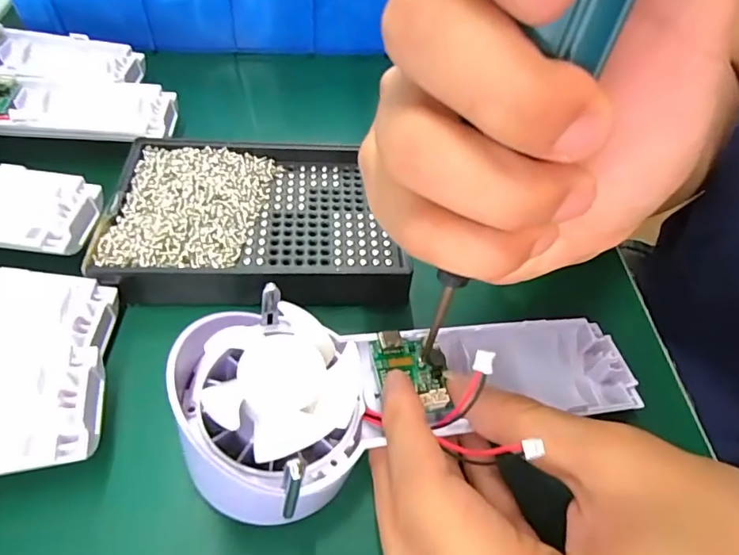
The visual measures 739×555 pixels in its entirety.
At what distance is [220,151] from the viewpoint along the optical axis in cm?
25.6

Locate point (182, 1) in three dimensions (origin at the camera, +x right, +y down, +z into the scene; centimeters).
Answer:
(-12.2, -18.0, 31.9)

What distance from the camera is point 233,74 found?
351 millimetres

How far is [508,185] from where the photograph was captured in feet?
0.347

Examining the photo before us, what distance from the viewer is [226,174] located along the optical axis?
9.74 inches

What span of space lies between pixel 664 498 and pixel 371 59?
328 mm

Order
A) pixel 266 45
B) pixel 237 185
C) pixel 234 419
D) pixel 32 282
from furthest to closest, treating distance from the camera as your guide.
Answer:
pixel 266 45 > pixel 237 185 > pixel 32 282 > pixel 234 419

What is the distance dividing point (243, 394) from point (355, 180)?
149 mm

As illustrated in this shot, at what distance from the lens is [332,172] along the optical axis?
26.5 cm

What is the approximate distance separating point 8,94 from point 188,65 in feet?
0.396

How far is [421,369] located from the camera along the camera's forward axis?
0.602 feet

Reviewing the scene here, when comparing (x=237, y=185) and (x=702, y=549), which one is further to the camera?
(x=237, y=185)

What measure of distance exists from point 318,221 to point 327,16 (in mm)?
184

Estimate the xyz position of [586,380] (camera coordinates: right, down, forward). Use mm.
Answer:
(93, 44, 210)

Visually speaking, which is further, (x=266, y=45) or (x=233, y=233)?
(x=266, y=45)

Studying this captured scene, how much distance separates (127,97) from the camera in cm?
27.5

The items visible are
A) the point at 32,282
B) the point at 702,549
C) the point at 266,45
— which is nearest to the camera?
the point at 702,549

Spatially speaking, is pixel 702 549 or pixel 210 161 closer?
pixel 702 549

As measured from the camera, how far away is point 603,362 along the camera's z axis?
0.672ft

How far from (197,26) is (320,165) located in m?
0.159

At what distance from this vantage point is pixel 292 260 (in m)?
0.226

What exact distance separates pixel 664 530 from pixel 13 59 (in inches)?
15.05

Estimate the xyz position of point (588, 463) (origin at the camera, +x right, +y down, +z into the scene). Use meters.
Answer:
(0.060, 0.051, 0.135)
